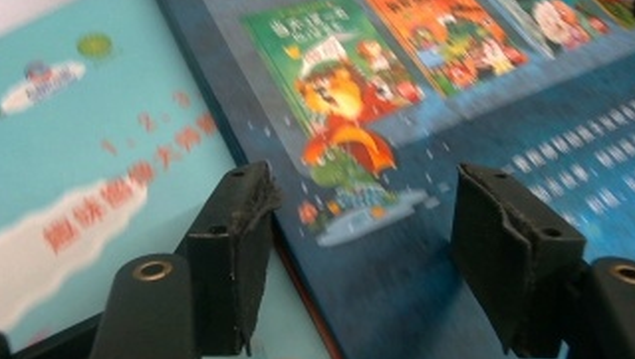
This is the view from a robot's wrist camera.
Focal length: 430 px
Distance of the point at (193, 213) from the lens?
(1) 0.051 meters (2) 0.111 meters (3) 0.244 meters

2

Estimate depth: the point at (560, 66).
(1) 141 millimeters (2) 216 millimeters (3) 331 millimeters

1

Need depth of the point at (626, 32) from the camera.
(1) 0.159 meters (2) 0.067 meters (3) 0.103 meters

1

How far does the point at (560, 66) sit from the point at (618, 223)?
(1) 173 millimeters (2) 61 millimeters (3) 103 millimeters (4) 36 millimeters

2

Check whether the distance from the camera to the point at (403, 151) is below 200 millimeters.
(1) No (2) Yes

2

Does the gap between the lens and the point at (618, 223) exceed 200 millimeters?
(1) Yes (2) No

2

